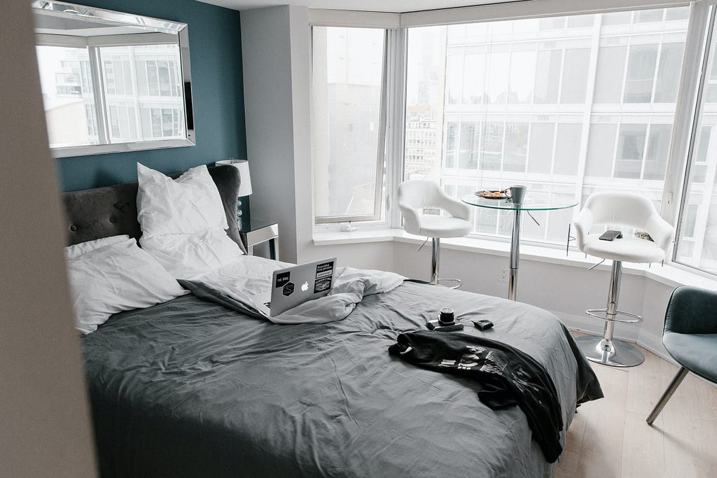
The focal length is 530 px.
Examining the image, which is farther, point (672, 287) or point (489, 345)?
point (672, 287)

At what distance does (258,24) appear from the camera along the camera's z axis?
4227 millimetres

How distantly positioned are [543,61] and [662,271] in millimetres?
1846

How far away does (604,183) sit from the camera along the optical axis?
415cm

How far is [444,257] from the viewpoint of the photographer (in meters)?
4.60

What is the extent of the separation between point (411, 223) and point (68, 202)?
231cm

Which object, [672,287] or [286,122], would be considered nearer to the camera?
[672,287]

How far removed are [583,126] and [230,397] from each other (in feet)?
11.4

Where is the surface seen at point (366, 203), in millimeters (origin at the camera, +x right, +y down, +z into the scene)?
(74, -330, 4922)

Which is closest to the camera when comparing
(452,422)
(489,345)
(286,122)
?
(452,422)

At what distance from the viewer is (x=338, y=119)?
4.64 metres

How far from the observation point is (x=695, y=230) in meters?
3.64

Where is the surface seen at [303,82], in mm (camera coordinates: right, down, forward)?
(-439, -1247, 4254)

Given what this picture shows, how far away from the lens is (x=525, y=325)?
2.58 m

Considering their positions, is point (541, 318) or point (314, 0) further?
point (314, 0)

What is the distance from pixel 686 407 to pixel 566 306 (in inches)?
45.8

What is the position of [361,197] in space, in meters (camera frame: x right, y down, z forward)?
(0.03, -0.38, 4.89)

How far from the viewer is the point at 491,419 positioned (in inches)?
72.8

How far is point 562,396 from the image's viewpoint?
2299mm

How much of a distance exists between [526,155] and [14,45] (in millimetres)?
4453

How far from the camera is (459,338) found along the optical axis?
2365 millimetres

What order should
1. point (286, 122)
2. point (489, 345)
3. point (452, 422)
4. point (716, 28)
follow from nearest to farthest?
point (452, 422), point (489, 345), point (716, 28), point (286, 122)

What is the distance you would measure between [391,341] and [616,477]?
4.03 feet
